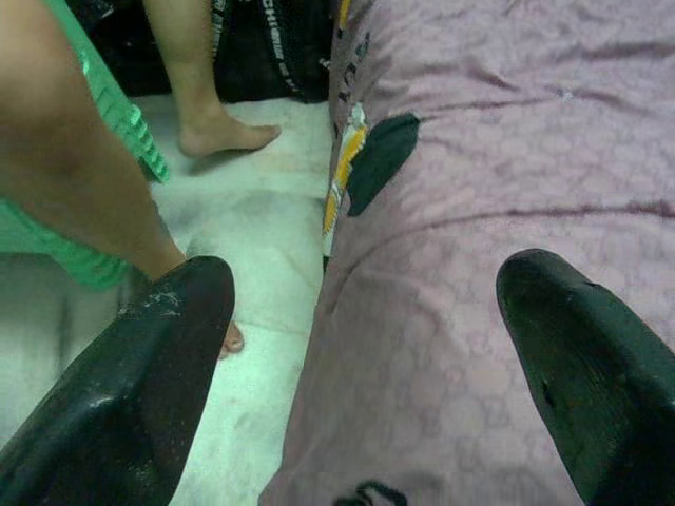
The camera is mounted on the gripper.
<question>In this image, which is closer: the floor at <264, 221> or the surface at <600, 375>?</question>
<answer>The surface at <600, 375>.</answer>
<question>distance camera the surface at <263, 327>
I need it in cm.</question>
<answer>About 72.5 centimetres.</answer>
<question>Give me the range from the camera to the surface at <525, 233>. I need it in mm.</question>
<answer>About 271 millimetres.</answer>
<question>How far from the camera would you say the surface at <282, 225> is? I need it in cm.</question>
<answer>About 83.8 centimetres.</answer>
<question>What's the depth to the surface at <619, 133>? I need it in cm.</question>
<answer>About 33.2 centimetres.</answer>
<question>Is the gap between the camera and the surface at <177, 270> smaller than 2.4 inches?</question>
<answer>No.</answer>
